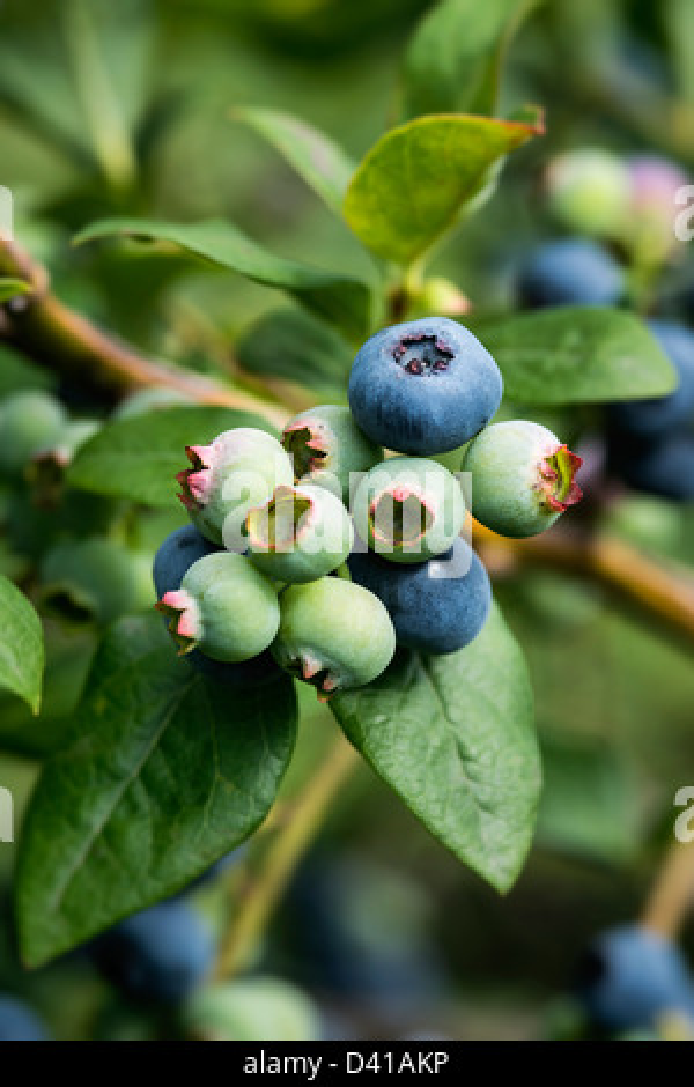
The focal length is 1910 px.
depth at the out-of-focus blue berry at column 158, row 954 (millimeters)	228
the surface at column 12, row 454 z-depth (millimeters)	201
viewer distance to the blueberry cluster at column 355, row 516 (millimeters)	159
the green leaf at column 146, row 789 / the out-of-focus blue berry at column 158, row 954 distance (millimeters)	59
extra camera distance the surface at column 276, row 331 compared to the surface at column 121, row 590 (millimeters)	30
